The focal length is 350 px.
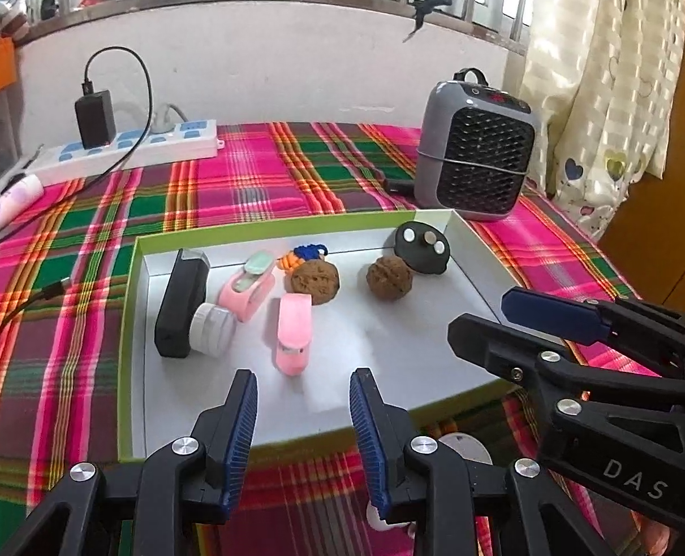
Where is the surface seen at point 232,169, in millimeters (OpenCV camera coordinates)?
(-115, -118, 349)

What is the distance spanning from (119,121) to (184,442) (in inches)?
22.16

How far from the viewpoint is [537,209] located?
1.324 ft

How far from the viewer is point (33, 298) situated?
17.0cm

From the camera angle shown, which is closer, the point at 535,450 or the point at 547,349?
the point at 547,349

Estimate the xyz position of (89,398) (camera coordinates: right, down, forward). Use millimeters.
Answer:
(-136, 65, 145)

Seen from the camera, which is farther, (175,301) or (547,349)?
(175,301)

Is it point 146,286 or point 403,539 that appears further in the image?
point 146,286

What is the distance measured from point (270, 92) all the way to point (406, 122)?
0.26 meters

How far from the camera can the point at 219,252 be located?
0.22 meters

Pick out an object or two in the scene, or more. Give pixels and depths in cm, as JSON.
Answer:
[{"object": "small white jar", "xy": [211, 324], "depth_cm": 16.7}, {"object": "green-rimmed white tray", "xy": [279, 225], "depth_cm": 22.7}, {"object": "blue-orange trinket", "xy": [302, 256], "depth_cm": 23.0}, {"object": "grey heater", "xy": [475, 157], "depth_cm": 28.1}, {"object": "black box", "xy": [180, 302], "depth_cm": 17.1}]

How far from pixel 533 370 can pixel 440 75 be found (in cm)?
62.5

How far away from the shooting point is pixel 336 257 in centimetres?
25.6

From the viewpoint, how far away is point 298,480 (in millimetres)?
141

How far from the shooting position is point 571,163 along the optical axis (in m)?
0.61

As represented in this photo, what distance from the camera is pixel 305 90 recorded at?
0.51m

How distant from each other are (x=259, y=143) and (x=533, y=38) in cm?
57.3

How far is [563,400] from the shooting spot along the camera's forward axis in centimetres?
7.6
